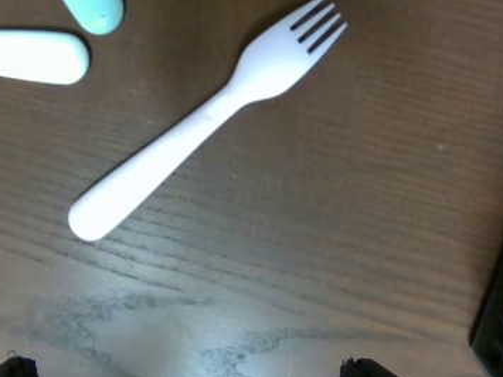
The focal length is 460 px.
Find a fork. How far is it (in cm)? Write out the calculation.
Pixel: (281, 55)
Opposite edges: (79, 237), (332, 9)
Apparent span = √((332 − 79)² + (237 − 9)²) = 341 px
Actual span ≈ 15.9 cm
Distance from the camera = focal length × actual span / apparent span = 460 × 15.9 / 341 = 21.4 cm
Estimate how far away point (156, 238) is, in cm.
23.4
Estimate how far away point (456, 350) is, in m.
0.24
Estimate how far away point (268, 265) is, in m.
0.24
